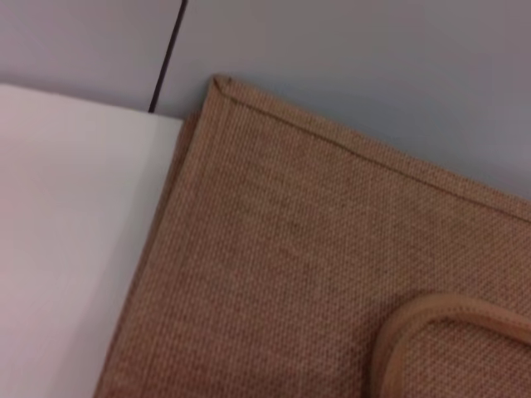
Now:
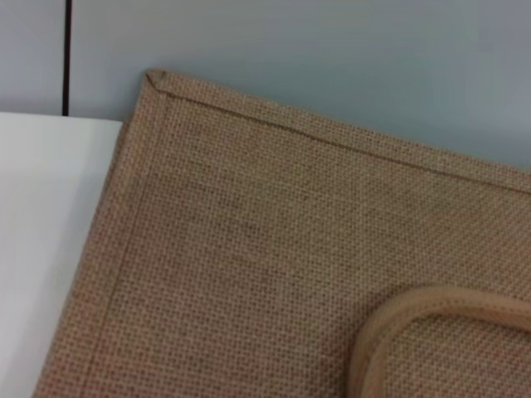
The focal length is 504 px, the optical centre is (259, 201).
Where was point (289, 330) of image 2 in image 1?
[325, 318]
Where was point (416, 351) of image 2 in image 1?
[430, 349]
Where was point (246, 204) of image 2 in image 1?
[293, 204]
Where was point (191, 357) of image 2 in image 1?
[243, 331]
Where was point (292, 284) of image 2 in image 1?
[329, 279]
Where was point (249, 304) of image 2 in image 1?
[292, 292]
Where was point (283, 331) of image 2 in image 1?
[320, 318]
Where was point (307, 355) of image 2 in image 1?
[340, 341]
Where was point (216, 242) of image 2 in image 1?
[266, 235]
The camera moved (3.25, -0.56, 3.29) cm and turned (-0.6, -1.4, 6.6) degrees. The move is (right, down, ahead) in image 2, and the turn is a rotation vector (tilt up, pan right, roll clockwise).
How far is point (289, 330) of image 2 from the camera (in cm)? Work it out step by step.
Match in image 1: (325, 318)
Lens distortion: small
With the camera's turn undone = (325, 318) rotated by (0.6, 1.4, -6.6) degrees = (350, 304)
Shift in x = 350 - 289 = 61 px
Pixels from centre = 350 - 259 = 91 px
Depth = (focal length * move right - pixels from centre * move ahead) / shift = (504 * 3.25 - 91 * 3.29) / 61 = (1638 - 299.39) / 61 = 1338.61 / 61 = 21.9 cm
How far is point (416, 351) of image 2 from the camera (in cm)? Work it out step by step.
Match in image 1: (430, 349)
Lens distortion: small
With the camera's turn undone = (430, 349) rotated by (0.6, 1.4, -6.6) degrees = (459, 323)
Shift in x = 459 - 416 = 43 px
Pixels from centre = 459 - 259 = 200 px
Depth = (focal length * move right - pixels from centre * move ahead) / shift = (504 * 3.25 - 200 * 3.29) / 43 = (1638 - 658) / 43 = 980 / 43 = 22.8 cm
